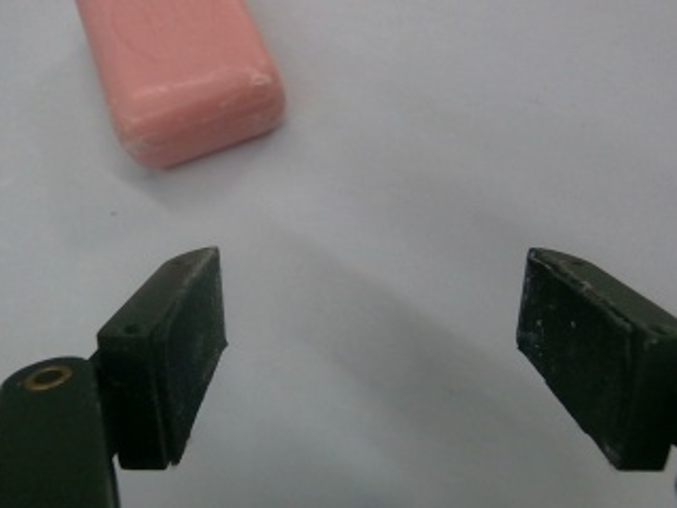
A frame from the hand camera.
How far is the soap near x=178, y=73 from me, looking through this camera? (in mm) Its depth is about 134 mm.
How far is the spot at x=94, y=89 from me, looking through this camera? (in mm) Its depth is about 166 mm.
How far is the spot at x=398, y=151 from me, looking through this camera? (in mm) Its depth is about 154 mm.
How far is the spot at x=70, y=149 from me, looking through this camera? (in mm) Its depth is about 158 mm.
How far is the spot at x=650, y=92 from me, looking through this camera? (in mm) Its depth is about 161 mm.
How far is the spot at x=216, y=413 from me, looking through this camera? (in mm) Its depth is about 126 mm.
